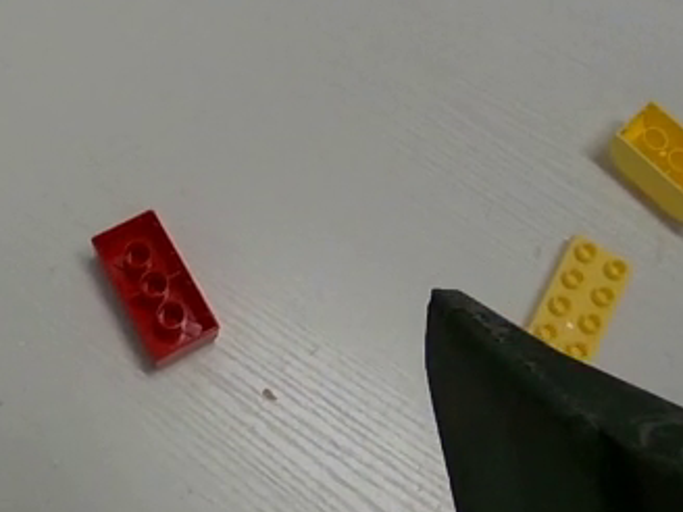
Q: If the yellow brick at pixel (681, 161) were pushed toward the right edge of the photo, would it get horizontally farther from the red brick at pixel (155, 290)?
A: yes
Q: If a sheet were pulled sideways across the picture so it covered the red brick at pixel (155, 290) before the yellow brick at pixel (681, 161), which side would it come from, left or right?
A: left
